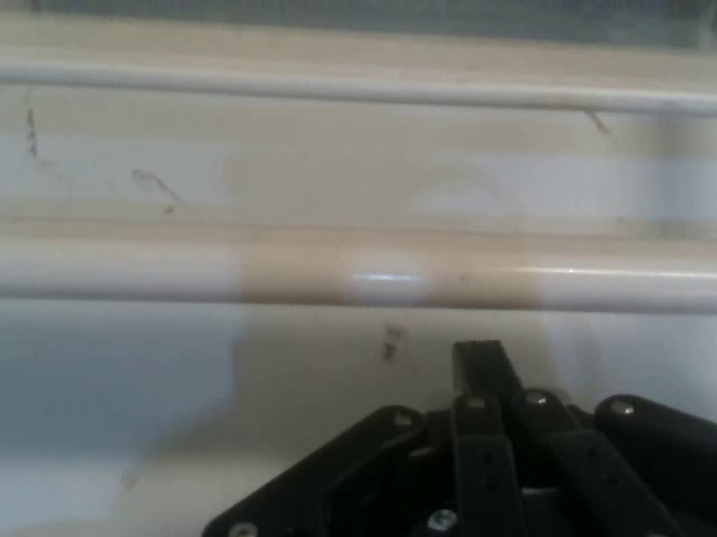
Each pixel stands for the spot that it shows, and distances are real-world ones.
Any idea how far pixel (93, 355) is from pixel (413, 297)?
Roughly 164 millimetres
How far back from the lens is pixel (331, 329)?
Roughly 278 millimetres
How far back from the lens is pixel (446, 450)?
Roughly 130 millimetres
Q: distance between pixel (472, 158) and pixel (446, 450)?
Roughly 222 millimetres
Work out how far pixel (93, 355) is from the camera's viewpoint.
Roughly 266 millimetres
